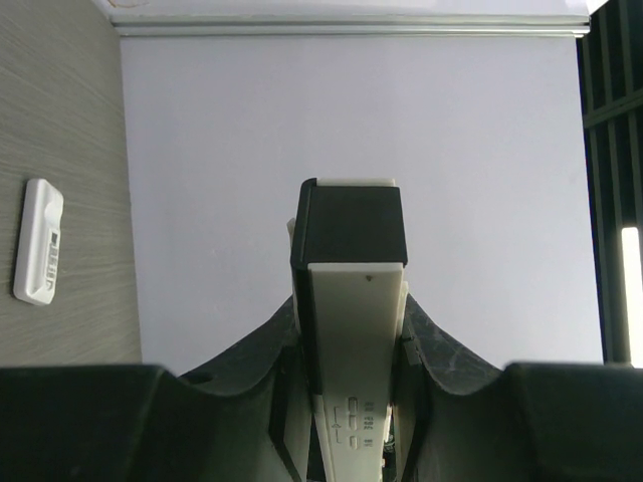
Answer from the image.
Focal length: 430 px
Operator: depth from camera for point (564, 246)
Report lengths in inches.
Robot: It's about 34.7 inches away.
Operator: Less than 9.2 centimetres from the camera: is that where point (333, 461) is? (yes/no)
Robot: no
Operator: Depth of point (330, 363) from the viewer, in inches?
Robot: 4.1 inches, roughly.
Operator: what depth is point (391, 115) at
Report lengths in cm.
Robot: The camera is 85.9 centimetres from point (391, 115).
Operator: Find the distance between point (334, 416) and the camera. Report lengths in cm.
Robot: 12.3 centimetres or so.
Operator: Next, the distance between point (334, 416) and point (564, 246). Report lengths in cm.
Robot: That's roughly 91.7 centimetres.
